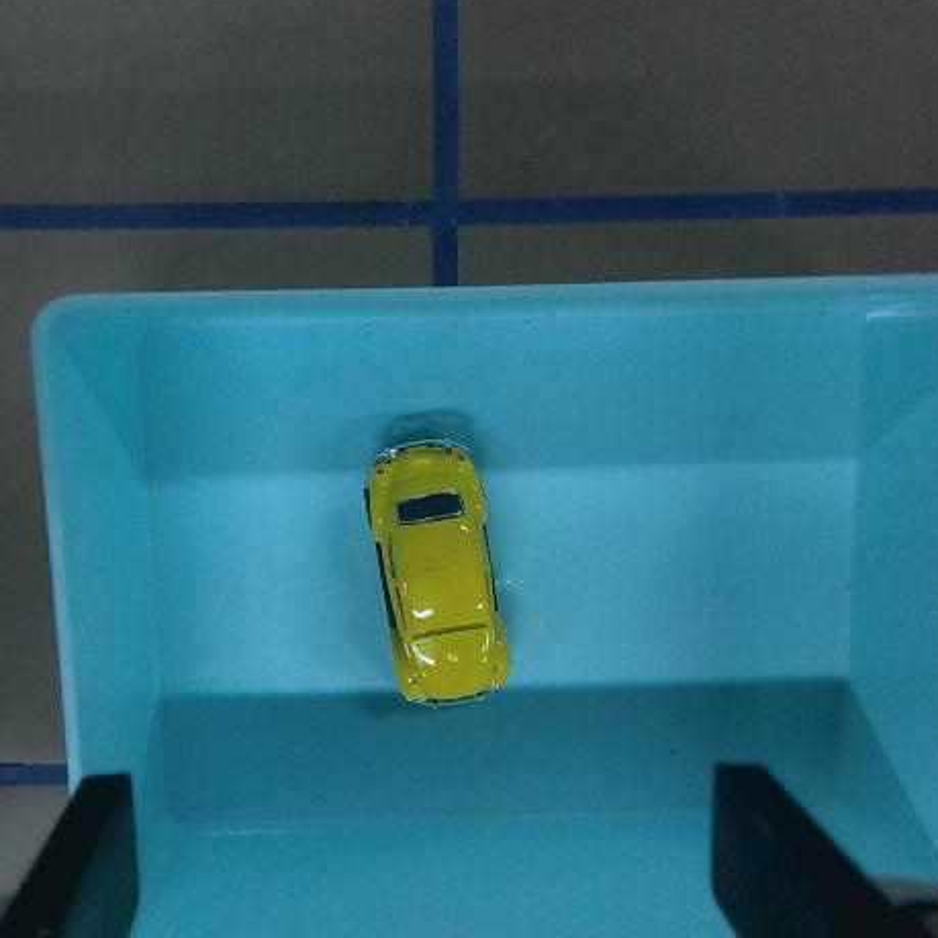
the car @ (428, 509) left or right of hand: right
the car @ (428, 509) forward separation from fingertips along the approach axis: 21.2 cm
